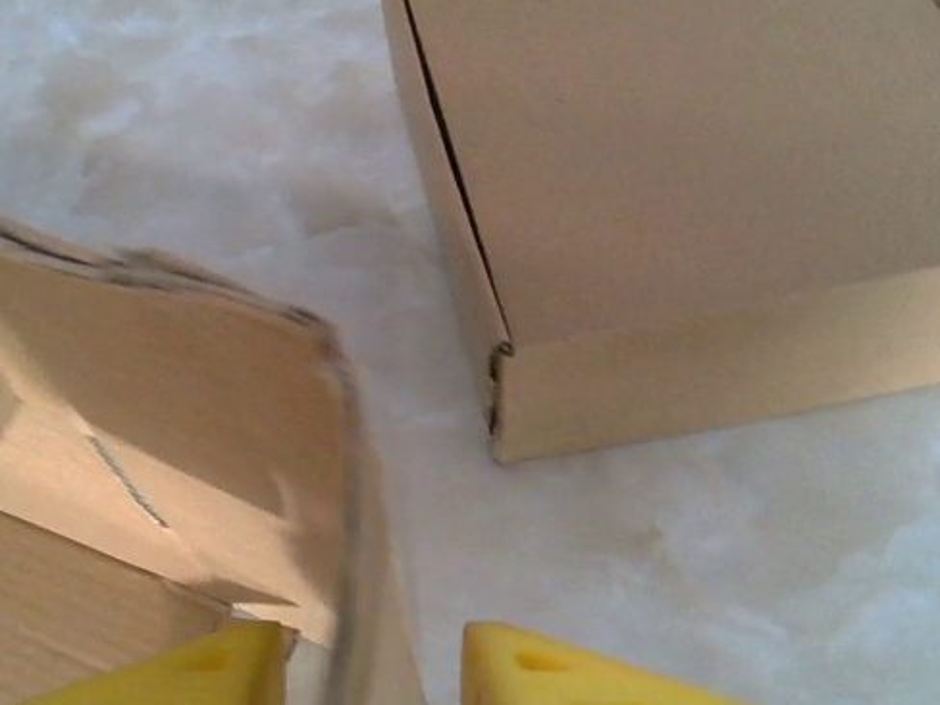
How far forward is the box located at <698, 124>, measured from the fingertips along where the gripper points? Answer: 13.7 cm
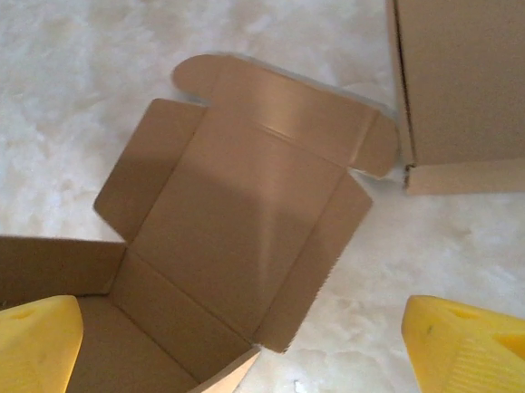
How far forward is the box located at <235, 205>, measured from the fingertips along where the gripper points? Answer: 19.4 cm
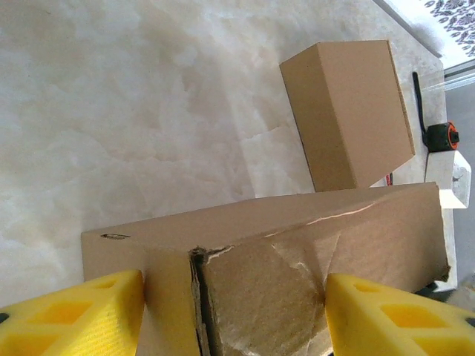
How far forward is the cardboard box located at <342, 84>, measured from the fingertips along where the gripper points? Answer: 23.5 cm
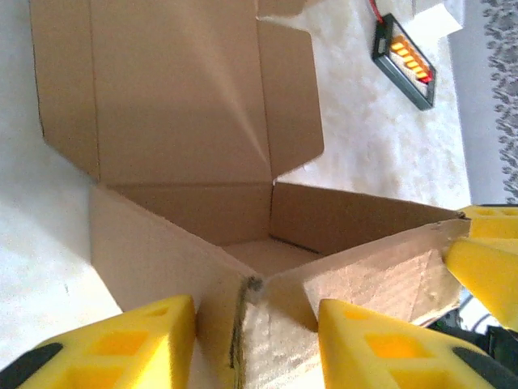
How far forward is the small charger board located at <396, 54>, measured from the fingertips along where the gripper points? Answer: 38.7 cm
